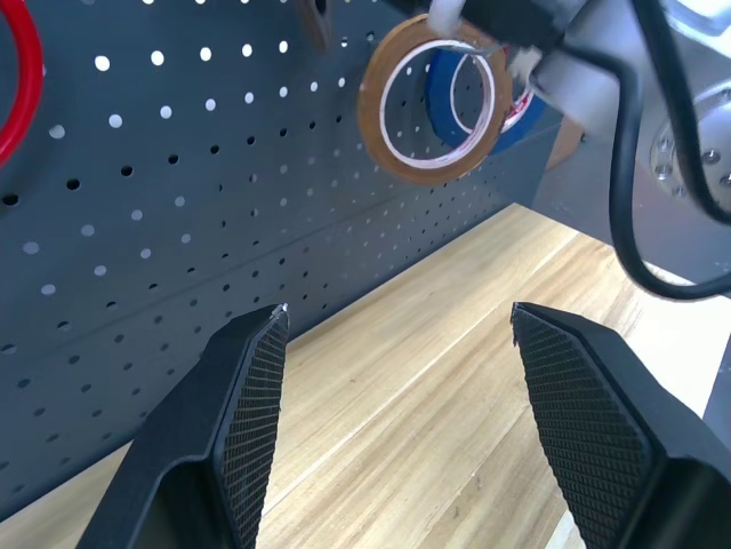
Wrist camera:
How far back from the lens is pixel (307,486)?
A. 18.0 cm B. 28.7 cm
B
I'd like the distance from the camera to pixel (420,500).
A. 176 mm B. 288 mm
B
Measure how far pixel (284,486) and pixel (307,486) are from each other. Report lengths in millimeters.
14 mm
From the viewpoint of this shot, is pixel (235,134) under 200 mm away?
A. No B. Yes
A
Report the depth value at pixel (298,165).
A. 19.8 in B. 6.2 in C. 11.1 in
C
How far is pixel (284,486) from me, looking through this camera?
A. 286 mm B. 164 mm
A
